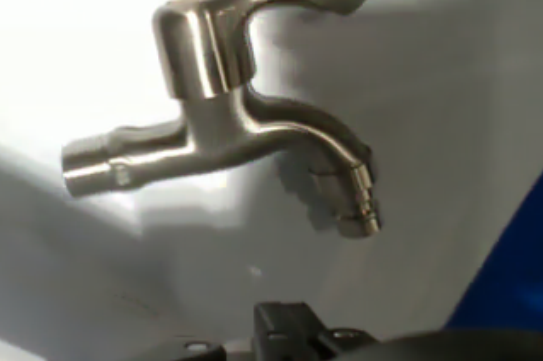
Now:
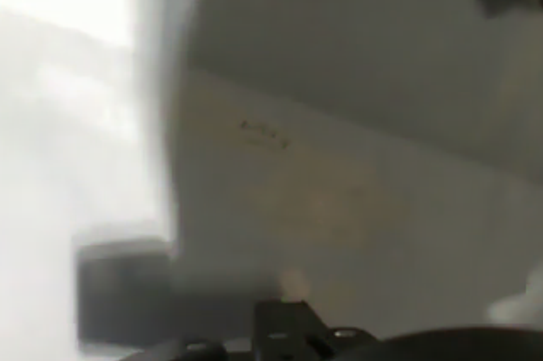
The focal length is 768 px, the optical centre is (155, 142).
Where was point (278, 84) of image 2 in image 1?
[151, 268]
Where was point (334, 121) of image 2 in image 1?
[195, 301]
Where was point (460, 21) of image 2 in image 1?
[295, 233]
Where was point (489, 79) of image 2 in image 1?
[319, 280]
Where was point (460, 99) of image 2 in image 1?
[296, 293]
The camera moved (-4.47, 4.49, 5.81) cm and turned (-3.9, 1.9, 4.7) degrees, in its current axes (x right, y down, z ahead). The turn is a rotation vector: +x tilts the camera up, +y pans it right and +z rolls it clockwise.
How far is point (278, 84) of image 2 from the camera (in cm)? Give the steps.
In image 1: (151, 268)
Lens distortion: small
Corrected for the turn = (151, 268) rotated by (3.9, -1.9, -4.7) degrees = (134, 216)
Disparity in x = 134 − 278 = -144 px
Pixels from centre = 134 − 155 = -21 px
Depth = (focal length × move right − pixels from centre × move ahead) ÷ disparity = (768 × (-4.47) − (-21) × 5.81) ÷ (-144) = (-3432.96 − (-122.01)) ÷ (-144) = -3310.95 ÷ (-144) = 23.0 cm
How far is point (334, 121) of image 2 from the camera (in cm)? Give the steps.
In image 1: (195, 301)
Lens distortion: small
Corrected for the turn = (195, 301) rotated by (3.9, -1.9, -4.7) degrees = (180, 244)
Disparity in x = 180 − 334 = -154 px
Pixels from centre = 180 − 155 = 25 px
Depth = (focal length × move right − pixels from centre × move ahead) ÷ disparity = (768 × (-4.47) − 25 × 5.81) ÷ (-154) = (-3432.96 − 145.25) ÷ (-154) = -3578.21 ÷ (-154) = 23.2 cm
